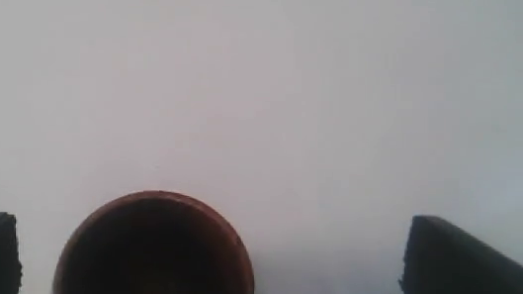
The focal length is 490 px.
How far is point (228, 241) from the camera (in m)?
0.179
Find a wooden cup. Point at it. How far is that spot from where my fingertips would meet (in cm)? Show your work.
Where the fingertips would meet: pixel (211, 240), depth ≈ 12.0 cm
Wooden cup: pixel (151, 292), depth ≈ 22.7 cm
Ahead = object depth − fingertip depth = 22.7 − 12.0 = 10.7 cm
Right of the fingertips ≈ -2.6 cm
Down from the fingertips ≈ 5.2 cm
Distance = √(ahead² + right² + down²) = √(10.7² + (-2.6)² + 5.2²) = 12.2 cm
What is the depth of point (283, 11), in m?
0.411
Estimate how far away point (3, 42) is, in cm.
32.9
